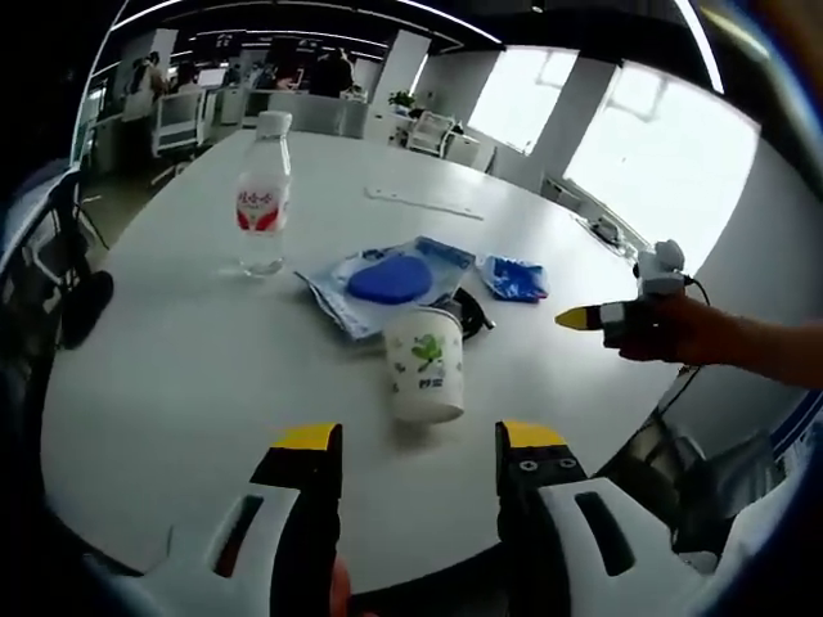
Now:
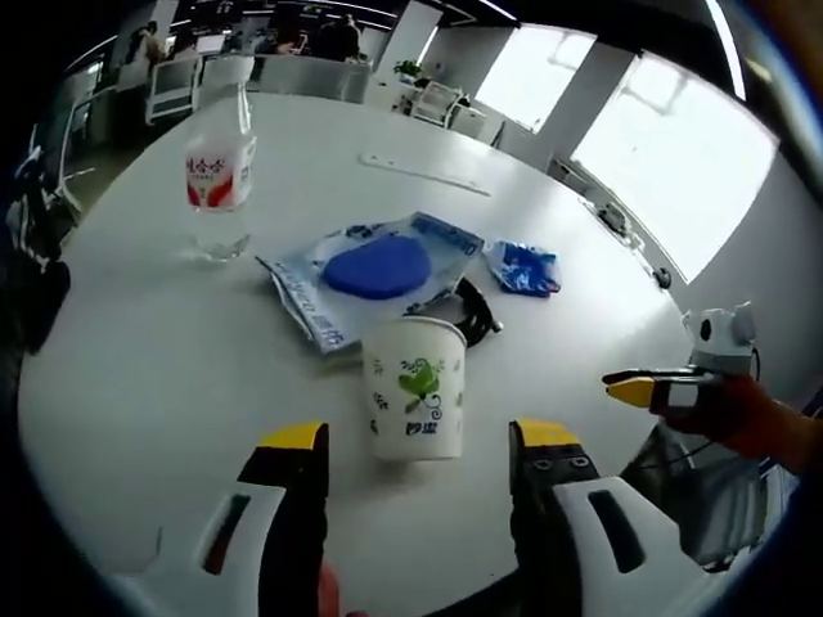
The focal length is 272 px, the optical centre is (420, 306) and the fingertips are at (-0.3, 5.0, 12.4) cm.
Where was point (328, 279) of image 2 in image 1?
[351, 290]
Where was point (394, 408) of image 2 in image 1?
[410, 370]
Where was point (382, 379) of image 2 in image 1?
[400, 352]
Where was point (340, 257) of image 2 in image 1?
[359, 273]
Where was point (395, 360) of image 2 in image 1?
[409, 337]
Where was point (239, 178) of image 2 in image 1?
[282, 209]
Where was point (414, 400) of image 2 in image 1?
[424, 363]
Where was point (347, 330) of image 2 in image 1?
[371, 325]
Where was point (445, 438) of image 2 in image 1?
[449, 391]
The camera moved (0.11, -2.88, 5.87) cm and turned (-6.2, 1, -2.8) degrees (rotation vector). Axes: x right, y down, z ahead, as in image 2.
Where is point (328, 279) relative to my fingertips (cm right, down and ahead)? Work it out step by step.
Same point in image 1: (351, 290)
Lens distortion: small
Without the rotation = (351, 290) rotated by (6.2, -1, 2.8) degrees = (347, 256)
Parallax in y = 256 − 279 = -23 px
Pixels from centre = 256 − 306 = -50 px
Depth = (focal length × move down − pixels from centre × move ahead) ÷ parallax = (272 × (-2.88) − (-50) × 5.87) ÷ (-23) = (-783.36 − (-293.5)) ÷ (-23) = -489.86 ÷ (-23) = 21.3 cm
Right of the camera ≈ -7.5 cm
Down from the camera ≈ -2.2 cm
From the fingertips = (right, down, depth) − fingertips = (-7.5, -2.2, 21.3) − (-0.3, 5.0, 12.4) = (-7.2, -7.2, 8.9) cm
Between the fingers? no
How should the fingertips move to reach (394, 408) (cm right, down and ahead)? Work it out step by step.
Same point in image 1: (410, 370)
Lens distortion: small
Without the rotation = (410, 370) rotated by (6.2, -1, 2.8) degrees = (403, 339)
Parallax in y = 339 − 408 = -69 px
Pixels from centre = 339 − 306 = 33 px
Depth = (focal length × move down − pixels from centre × move ahead) ÷ parallax = (272 × (-2.88) − 33 × 5.87) ÷ (-69) = (-783.36 − 193.71) ÷ (-69) = -977.07 ÷ (-69) = 14.2 cm
Right of the camera ≈ -1.4 cm
Down from the camera ≈ 5.6 cm
From the fingertips = (right, down, depth) − fingertips = (-1.4, 5.6, 14.2) − (-0.3, 5.0, 12.4) = (-1.1, 0.6, 1.8) cm
Between the fingers? no
